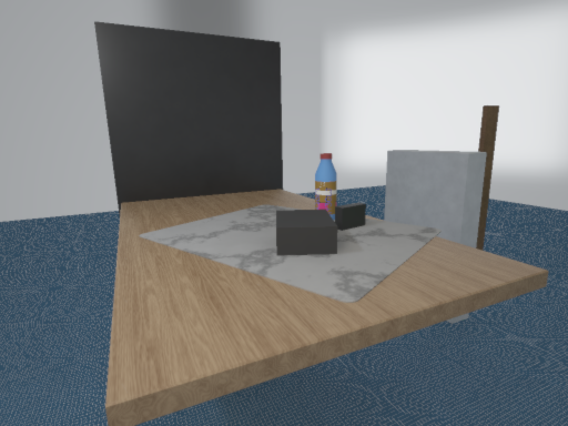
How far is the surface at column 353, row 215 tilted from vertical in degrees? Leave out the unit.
0
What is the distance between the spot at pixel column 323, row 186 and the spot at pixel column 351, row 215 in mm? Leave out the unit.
108
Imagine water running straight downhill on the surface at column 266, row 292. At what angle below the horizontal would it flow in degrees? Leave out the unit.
0
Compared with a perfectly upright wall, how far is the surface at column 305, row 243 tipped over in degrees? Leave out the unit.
0
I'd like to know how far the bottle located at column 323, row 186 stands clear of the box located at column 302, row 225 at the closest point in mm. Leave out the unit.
103
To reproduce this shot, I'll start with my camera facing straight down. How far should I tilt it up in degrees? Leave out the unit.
77
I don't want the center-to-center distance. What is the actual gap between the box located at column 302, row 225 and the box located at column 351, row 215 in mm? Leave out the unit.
36
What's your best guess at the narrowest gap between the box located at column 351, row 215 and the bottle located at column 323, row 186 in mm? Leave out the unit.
60
